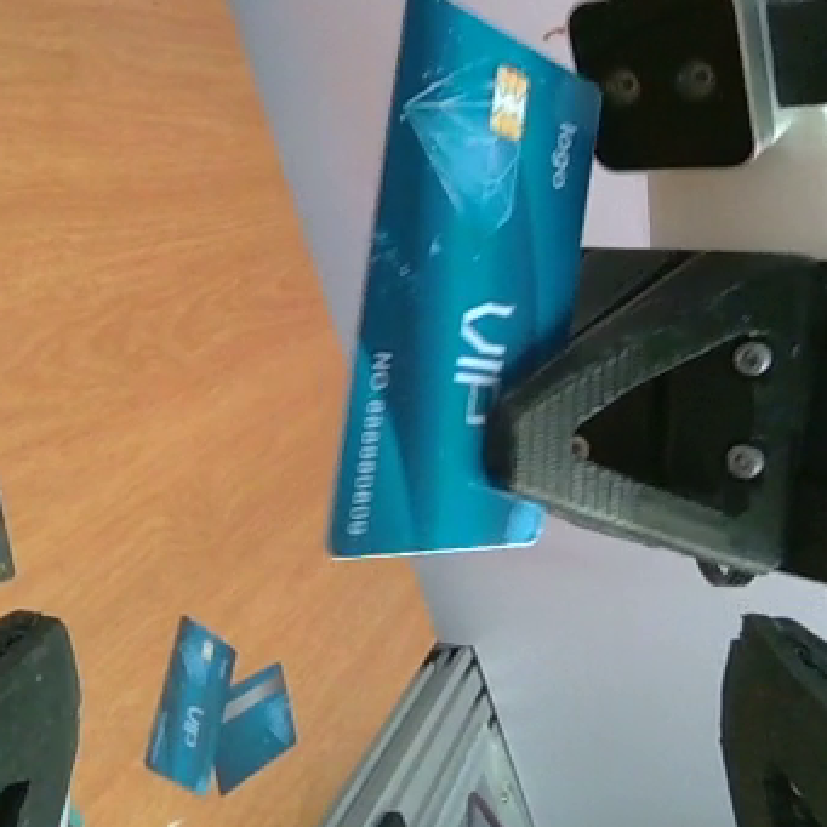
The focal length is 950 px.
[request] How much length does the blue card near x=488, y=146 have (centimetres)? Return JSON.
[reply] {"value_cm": 8.4}
